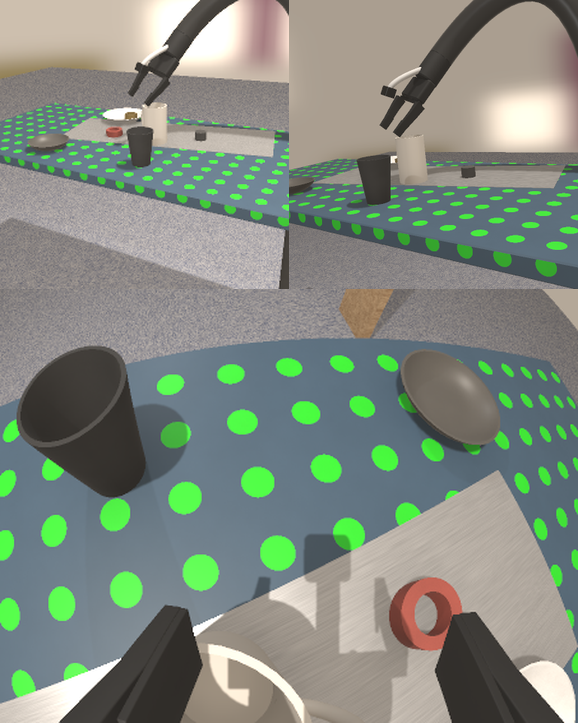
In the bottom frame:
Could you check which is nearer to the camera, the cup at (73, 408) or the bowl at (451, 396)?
The cup is in front.
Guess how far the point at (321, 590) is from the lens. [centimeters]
Its depth is about 21.2 cm.
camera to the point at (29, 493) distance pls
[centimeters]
I'd estimate 20.1 cm.
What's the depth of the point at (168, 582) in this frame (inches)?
The point at (168, 582) sits about 7.8 in away.
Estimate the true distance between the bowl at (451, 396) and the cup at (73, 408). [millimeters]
343 mm or so.
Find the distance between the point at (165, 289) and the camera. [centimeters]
130.2 cm or so.
